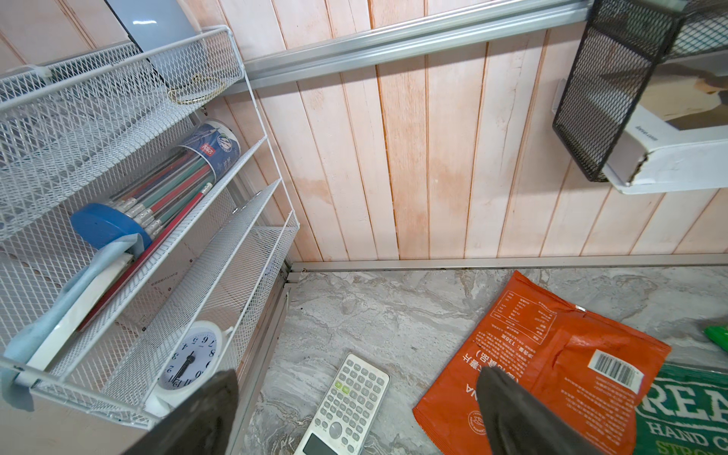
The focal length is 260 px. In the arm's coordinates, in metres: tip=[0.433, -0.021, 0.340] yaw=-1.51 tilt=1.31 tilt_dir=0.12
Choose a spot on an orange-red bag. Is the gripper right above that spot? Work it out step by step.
Orange-red bag: pixel (552, 362)
Going straight down, the gripper lands: below the image
Error right in the image ≈ 0.208 m
Error up in the image ≈ 0.109 m
Image right, in the arm's axes = (cos(yaw), sin(yaw)) = (cos(-1.51), sin(-1.51)) = (0.061, -0.998)
Image up, in the arm's axes = (-sin(yaw), cos(yaw)) = (0.998, 0.061)
Move = error right * image right + error up * image up = 0.208 * (0.061, -0.998) + 0.109 * (0.998, 0.061) = (0.121, -0.201) m
Goal = tip + move = (0.433, -0.021) + (0.121, -0.201) = (0.554, -0.222) m
Length of the move = sqrt(0.121^2 + (-0.201)^2) = 0.235 m
Lined up (within 0.02 m)? 0.235 >= 0.02, so no
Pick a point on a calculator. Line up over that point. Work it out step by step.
Calculator: pixel (346, 406)
Going straight down, the gripper lands: below the image
Error right in the image ≈ -0.079 m
Error up in the image ≈ 0.077 m
Image right, in the arm's axes = (cos(yaw), sin(yaw)) = (cos(-1.51), sin(-1.51)) = (0.061, -0.998)
Image up, in the arm's axes = (-sin(yaw), cos(yaw)) = (0.998, 0.061)
Move = error right * image right + error up * image up = -0.079 * (0.061, -0.998) + 0.077 * (0.998, 0.061) = (0.072, 0.084) m
Goal = tip + move = (0.433, -0.021) + (0.072, 0.084) = (0.505, 0.063) m
Length of the move = sqrt(0.072^2 + 0.084^2) = 0.111 m
Already lined up (within 0.02 m)? 0.111 >= 0.02, so no
